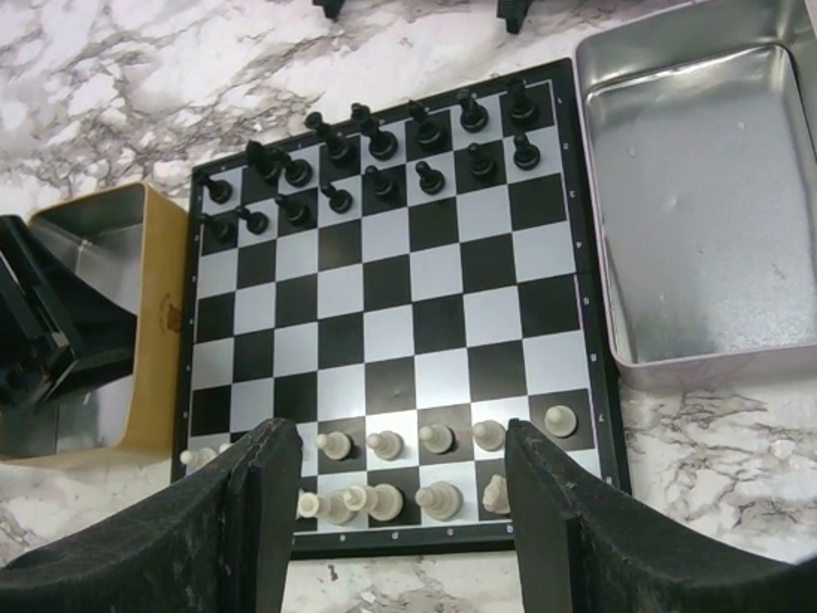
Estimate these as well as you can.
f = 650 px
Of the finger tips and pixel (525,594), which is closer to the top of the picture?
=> The finger tips
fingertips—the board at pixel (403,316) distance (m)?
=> 0.235 metres
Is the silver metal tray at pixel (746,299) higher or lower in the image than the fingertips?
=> Higher
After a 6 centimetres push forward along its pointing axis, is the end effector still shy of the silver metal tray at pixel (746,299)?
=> Yes
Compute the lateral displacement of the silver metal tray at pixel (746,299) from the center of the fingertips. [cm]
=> Right 17.0 centimetres
